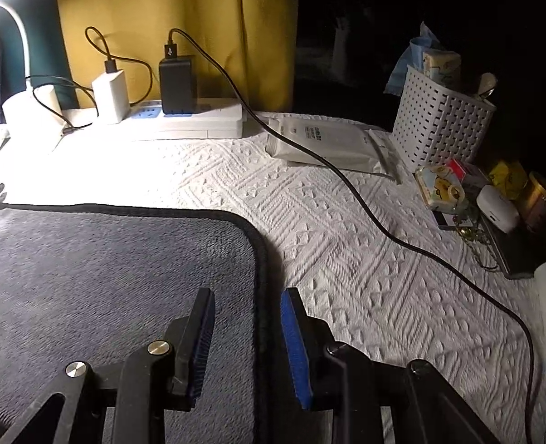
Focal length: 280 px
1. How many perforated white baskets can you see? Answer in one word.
One
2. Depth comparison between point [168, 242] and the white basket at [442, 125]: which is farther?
the white basket at [442, 125]
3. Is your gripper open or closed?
My gripper is open, with a gap between its two fingers.
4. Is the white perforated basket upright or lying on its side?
The basket is standing upright.
